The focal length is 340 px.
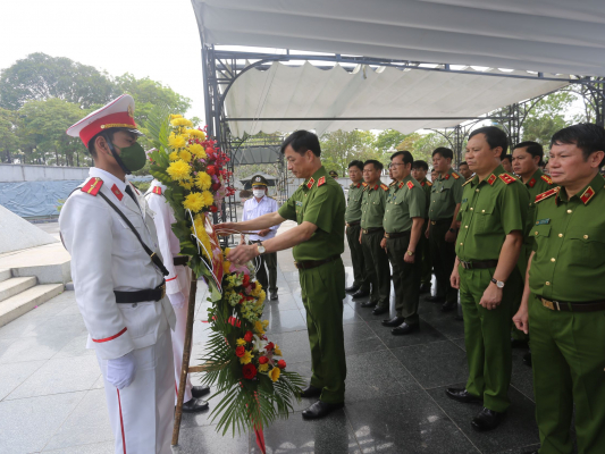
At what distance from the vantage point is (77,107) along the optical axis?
114ft

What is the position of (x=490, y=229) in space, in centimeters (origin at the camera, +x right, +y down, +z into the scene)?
(126, 2, 223)

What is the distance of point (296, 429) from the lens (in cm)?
232

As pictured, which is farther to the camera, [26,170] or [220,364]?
[26,170]

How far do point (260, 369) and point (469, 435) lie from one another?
1.42m

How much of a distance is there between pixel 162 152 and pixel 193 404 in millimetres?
1925

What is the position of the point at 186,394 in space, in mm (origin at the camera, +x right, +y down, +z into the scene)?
(-903, 1308, 2647)

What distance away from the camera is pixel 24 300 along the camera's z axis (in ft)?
16.6

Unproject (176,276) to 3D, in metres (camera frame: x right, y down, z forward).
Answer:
(-0.95, 0.37, 2.56)

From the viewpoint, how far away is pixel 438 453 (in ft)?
6.67

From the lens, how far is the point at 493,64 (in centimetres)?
527

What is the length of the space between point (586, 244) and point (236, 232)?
2.09m

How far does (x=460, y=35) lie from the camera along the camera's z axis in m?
4.36

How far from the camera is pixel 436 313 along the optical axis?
4247mm

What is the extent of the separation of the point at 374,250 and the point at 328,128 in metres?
5.81

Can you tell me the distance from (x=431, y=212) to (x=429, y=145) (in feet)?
99.1

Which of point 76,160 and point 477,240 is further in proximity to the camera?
point 76,160

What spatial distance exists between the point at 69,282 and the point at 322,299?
225 inches

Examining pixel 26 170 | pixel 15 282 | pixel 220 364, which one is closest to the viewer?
pixel 220 364

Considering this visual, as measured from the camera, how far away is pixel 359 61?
519 cm

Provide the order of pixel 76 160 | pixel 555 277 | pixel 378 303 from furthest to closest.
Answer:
1. pixel 76 160
2. pixel 378 303
3. pixel 555 277

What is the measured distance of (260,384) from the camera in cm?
207
